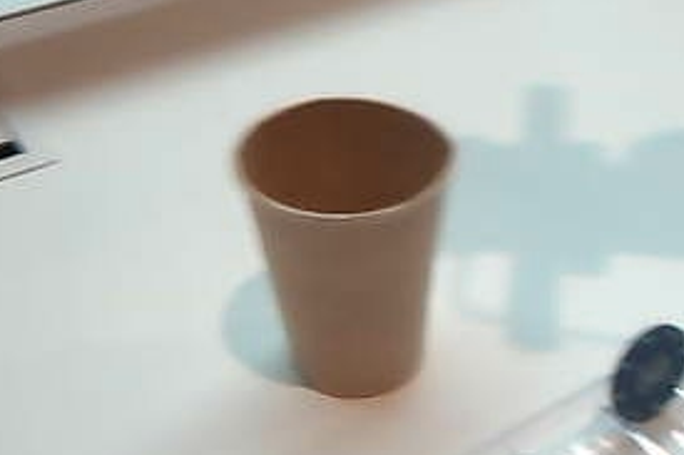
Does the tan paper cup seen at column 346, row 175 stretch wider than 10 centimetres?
Nope.
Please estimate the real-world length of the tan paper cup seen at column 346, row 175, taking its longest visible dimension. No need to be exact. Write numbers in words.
Eleven centimetres.
